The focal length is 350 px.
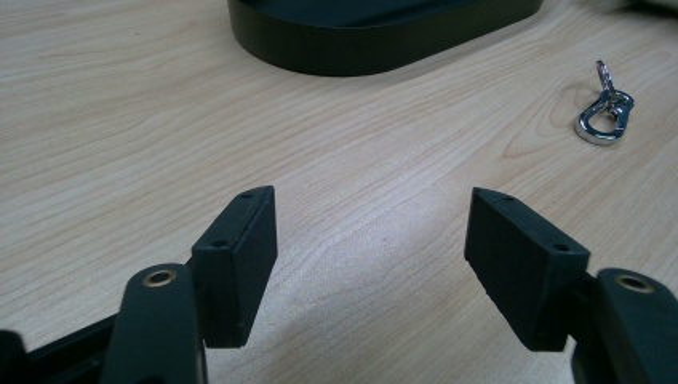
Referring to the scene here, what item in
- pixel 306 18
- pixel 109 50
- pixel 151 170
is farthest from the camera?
pixel 306 18

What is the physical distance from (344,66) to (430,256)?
130 millimetres

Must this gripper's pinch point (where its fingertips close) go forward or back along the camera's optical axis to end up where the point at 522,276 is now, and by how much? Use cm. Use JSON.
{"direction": "back", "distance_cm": 3.8}

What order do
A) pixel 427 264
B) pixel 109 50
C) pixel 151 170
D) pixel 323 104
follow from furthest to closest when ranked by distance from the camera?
1. pixel 109 50
2. pixel 323 104
3. pixel 151 170
4. pixel 427 264

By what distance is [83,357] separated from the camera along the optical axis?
5.8 centimetres

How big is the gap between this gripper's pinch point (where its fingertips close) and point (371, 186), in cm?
5.0

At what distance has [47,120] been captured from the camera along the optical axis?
179mm

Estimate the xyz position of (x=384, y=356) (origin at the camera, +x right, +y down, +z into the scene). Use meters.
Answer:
(0.015, 0.054, 0.115)

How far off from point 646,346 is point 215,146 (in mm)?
170

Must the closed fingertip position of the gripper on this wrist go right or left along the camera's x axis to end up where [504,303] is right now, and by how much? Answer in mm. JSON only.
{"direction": "right", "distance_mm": 30}

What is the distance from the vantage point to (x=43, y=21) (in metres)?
0.242

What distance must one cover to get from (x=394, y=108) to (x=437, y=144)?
0.118ft

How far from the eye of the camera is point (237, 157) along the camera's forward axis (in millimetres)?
170

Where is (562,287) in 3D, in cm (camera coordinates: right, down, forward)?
(4.4, 1.9, 6.8)

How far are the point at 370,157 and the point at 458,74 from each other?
101mm

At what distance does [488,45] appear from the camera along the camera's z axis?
0.254 m

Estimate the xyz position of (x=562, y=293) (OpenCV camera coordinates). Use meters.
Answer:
(0.044, 0.020, 0.068)

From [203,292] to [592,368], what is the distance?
73 mm

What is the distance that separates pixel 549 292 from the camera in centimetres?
6.8

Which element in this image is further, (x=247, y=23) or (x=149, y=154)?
(x=247, y=23)

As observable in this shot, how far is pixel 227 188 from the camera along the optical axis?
15.7 centimetres

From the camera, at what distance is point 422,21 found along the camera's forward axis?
21.3 centimetres

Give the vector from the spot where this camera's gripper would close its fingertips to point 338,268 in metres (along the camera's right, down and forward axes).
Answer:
(-0.010, 0.022, 0.021)

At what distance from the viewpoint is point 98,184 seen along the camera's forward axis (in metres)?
0.155

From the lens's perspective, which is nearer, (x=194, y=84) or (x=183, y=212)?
(x=183, y=212)

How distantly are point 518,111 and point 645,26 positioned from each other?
194 mm

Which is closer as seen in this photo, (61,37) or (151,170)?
(151,170)
